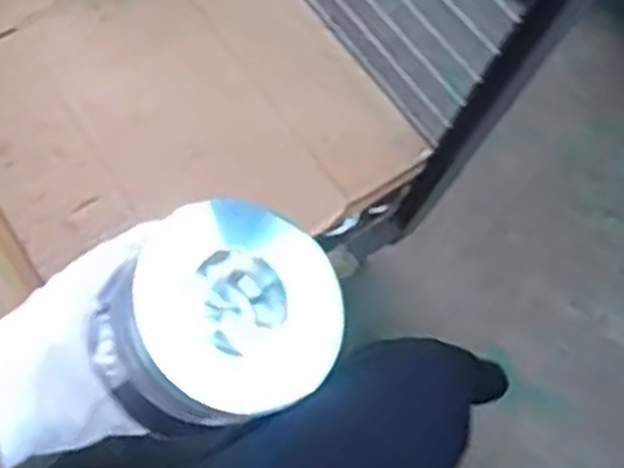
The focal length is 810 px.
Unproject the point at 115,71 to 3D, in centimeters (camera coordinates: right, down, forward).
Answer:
(-23.2, -19.2, 92.4)

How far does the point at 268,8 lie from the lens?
96.6 centimetres

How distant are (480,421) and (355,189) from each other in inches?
16.26

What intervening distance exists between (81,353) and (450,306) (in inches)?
37.87

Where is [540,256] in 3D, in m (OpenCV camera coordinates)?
(0.339, 0.030, 1.296)

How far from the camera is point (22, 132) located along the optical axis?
87.3cm

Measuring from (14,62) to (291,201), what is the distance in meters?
0.363

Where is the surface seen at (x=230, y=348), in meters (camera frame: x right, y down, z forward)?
(-0.039, 0.054, 0.387)

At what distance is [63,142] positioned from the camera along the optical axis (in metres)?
0.880

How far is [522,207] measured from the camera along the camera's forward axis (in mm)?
1293

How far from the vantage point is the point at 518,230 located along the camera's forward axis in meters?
1.296

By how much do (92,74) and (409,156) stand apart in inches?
14.94

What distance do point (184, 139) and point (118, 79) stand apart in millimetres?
109

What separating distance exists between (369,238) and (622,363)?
18.84 inches

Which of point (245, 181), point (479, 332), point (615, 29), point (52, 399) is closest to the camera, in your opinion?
point (52, 399)

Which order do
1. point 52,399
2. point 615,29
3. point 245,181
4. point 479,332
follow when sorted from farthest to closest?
point 615,29, point 479,332, point 245,181, point 52,399

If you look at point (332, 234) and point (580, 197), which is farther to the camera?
point (580, 197)

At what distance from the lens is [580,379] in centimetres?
128.3

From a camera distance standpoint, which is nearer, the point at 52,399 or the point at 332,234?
the point at 52,399

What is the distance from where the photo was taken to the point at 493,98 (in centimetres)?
78.5

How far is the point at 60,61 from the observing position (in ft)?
3.000

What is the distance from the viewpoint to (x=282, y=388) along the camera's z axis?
385 mm
